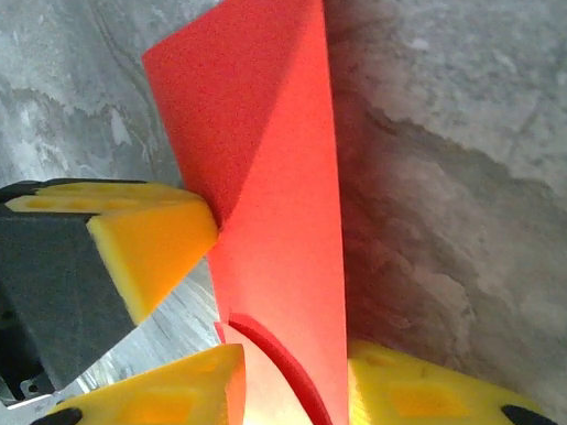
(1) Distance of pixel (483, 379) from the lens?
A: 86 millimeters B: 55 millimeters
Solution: A: 86 millimeters
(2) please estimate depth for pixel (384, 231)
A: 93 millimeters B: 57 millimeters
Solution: A: 93 millimeters
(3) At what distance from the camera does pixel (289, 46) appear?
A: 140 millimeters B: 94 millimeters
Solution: B: 94 millimeters
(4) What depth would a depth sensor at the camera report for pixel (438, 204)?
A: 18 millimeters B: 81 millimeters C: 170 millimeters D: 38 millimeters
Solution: B: 81 millimeters
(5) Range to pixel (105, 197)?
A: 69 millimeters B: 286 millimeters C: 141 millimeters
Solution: C: 141 millimeters
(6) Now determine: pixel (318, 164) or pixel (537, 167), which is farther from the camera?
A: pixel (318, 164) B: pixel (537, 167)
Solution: A: pixel (318, 164)
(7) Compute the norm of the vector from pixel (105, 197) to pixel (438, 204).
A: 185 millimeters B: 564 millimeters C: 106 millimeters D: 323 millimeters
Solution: C: 106 millimeters
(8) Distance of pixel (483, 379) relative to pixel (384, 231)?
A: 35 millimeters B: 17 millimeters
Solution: A: 35 millimeters
